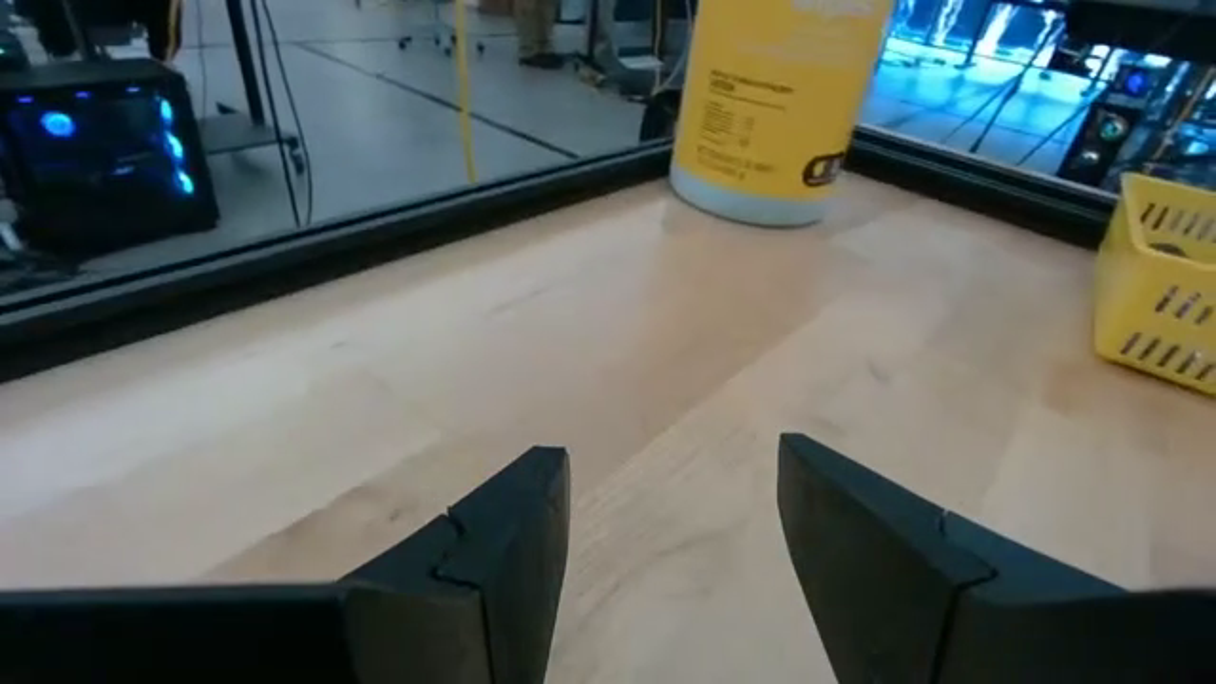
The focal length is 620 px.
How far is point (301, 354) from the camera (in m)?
0.227
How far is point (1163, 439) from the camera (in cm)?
24.1
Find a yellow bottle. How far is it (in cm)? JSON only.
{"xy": [783, 107], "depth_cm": 33.6}
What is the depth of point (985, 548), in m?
0.065
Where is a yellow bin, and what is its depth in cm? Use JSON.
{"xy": [1156, 268], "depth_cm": 25.4}
